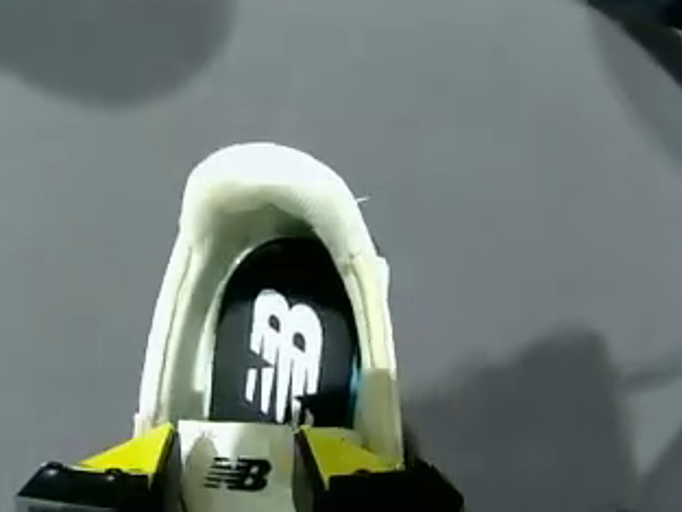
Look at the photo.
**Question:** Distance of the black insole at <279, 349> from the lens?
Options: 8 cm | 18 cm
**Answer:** 18 cm

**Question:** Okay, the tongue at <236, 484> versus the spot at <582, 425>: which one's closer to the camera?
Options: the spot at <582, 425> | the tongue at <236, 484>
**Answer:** the tongue at <236, 484>

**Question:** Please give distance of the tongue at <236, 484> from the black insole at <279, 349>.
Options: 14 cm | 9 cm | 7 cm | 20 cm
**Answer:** 7 cm

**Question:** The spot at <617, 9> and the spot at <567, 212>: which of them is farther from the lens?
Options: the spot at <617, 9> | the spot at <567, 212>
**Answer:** the spot at <617, 9>

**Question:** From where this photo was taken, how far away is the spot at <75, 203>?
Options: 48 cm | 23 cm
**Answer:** 23 cm

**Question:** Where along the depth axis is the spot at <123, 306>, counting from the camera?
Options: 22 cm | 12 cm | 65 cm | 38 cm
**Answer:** 22 cm

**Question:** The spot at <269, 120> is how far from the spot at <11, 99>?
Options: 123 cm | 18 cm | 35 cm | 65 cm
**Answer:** 18 cm

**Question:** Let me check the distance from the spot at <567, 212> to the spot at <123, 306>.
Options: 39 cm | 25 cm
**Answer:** 25 cm

